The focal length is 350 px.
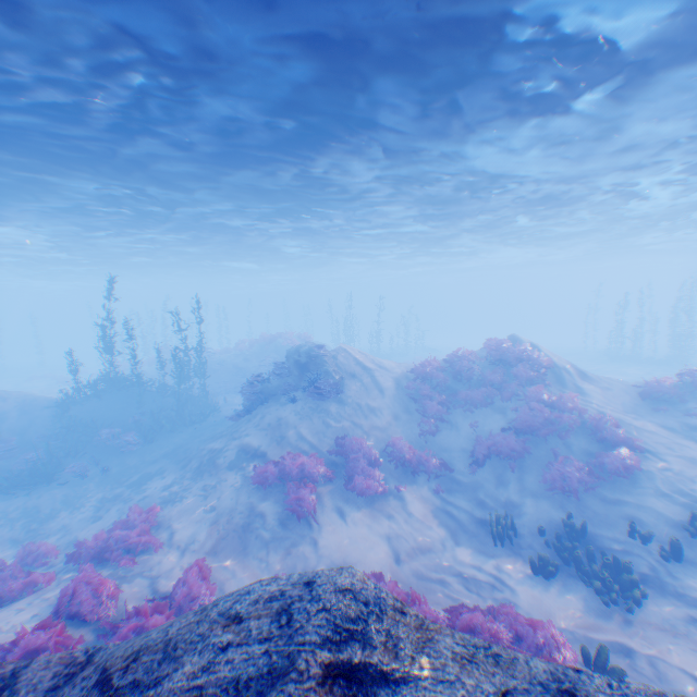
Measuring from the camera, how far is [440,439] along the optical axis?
1498 cm

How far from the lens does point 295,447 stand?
13.9 m

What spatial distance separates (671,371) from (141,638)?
39957mm

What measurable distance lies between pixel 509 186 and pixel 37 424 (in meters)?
28.8

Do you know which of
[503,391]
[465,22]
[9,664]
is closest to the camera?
[9,664]

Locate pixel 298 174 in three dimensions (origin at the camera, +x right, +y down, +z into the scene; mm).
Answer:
(-2304, -8076, 16203)

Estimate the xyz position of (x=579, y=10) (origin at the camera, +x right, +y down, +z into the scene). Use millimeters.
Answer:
(5076, -7418, 7645)

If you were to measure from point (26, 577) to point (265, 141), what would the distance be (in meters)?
14.7

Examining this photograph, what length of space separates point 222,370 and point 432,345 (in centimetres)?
3660

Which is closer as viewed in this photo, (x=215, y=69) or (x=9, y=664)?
(x=9, y=664)

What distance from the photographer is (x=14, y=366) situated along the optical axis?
168ft

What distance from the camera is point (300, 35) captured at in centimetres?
803

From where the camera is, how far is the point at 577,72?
9.72 metres

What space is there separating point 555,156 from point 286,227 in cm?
1746

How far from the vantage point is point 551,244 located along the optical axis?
38.7 meters

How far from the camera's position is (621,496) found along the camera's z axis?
434 inches

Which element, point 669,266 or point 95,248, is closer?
point 95,248

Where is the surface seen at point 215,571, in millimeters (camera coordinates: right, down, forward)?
(-3475, 5801, 9078)

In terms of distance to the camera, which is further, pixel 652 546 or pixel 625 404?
pixel 625 404

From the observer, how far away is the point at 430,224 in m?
27.2

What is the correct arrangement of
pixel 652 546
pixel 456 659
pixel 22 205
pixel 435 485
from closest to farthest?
pixel 456 659, pixel 652 546, pixel 435 485, pixel 22 205

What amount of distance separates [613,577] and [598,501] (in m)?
2.58

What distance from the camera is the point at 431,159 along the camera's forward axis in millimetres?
15102
